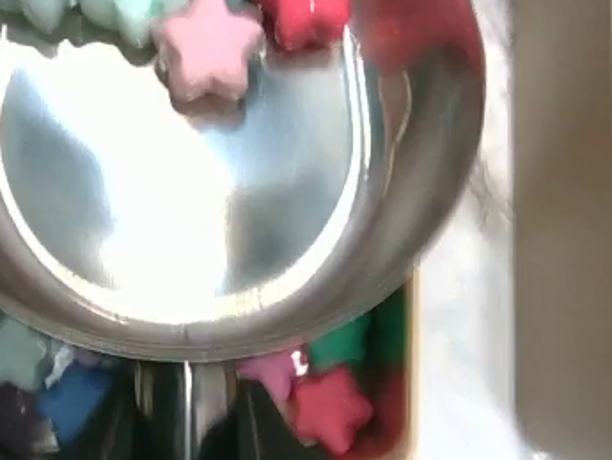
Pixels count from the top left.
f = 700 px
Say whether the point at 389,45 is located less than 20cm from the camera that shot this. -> yes
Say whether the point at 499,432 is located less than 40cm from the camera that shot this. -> yes
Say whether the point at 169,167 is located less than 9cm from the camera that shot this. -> no
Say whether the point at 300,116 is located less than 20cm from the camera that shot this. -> yes
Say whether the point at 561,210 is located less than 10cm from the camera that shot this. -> no
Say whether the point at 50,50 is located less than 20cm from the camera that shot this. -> yes
